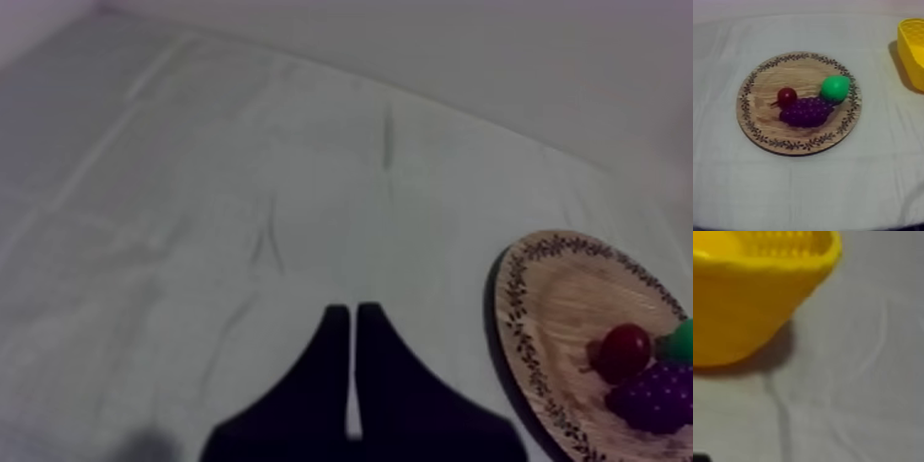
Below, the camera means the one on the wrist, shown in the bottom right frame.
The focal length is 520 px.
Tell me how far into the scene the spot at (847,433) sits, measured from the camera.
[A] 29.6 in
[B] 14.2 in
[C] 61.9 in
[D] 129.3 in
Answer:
[B]
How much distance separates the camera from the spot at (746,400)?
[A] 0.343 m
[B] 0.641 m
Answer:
[A]
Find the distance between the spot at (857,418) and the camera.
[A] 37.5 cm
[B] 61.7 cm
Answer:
[A]
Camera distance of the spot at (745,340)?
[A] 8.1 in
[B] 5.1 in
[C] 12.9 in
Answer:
[C]
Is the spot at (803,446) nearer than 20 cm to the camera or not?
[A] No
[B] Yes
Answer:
[A]
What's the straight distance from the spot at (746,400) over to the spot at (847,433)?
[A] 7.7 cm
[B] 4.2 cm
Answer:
[A]
